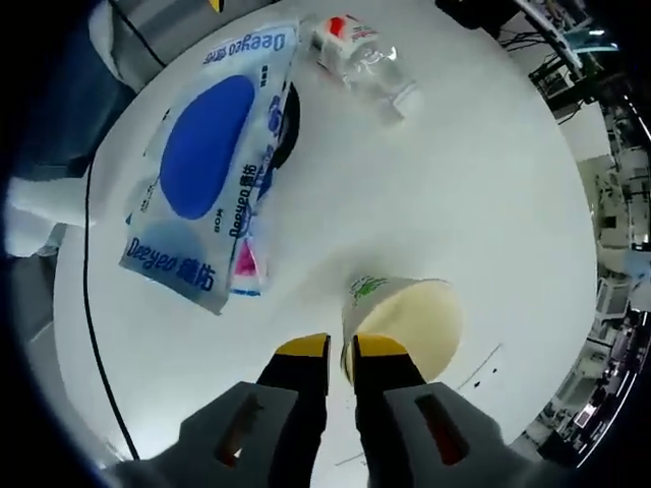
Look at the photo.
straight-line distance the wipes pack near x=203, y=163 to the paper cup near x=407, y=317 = 147 mm
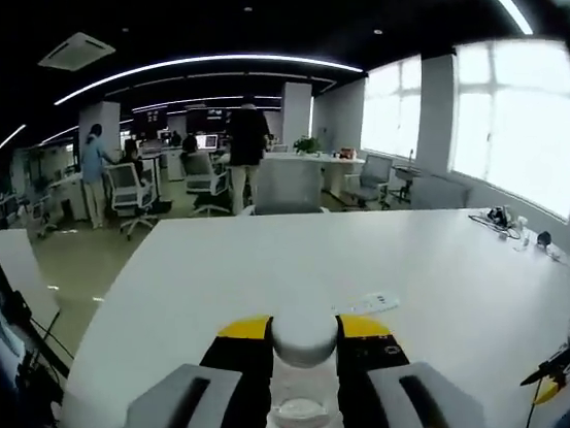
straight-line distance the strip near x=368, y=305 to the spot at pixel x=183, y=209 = 3276 mm
